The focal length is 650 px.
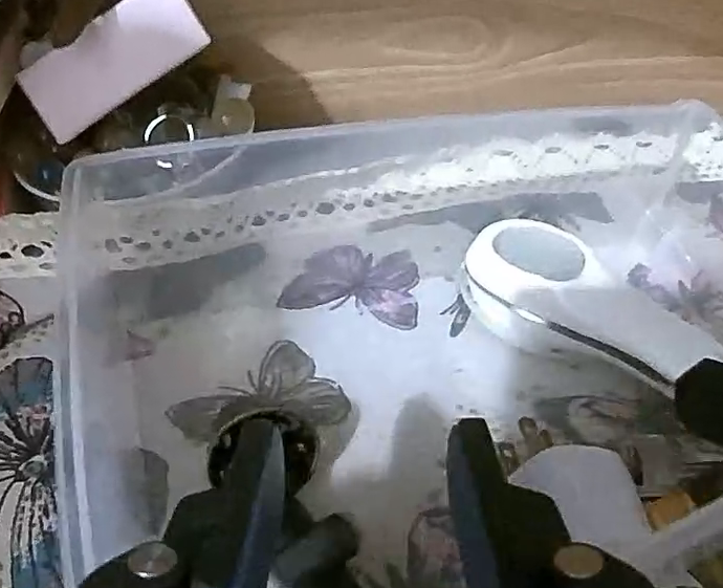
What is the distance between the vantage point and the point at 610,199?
304 millimetres

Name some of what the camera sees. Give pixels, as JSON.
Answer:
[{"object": "clear plastic box", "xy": [369, 137]}]

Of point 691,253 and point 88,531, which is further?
point 691,253

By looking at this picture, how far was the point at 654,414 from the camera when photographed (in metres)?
0.217

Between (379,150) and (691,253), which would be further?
(691,253)

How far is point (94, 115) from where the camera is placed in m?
0.226

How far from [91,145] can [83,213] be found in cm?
7.9

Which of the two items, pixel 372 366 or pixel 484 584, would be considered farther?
pixel 372 366

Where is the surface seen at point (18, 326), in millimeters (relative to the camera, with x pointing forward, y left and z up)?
(213, 126, -13)

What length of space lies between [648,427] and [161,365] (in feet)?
0.577

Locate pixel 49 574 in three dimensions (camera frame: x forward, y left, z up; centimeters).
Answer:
(15.8, 9.0, -8.2)

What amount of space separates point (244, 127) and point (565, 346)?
15.6 cm

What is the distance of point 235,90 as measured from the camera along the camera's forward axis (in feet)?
0.877

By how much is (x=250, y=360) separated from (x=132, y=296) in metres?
0.055

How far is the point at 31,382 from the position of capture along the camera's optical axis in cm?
20.0

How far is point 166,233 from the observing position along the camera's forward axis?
237 millimetres

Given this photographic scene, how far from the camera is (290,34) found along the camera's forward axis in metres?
0.310

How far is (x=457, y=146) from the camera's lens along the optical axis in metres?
0.228
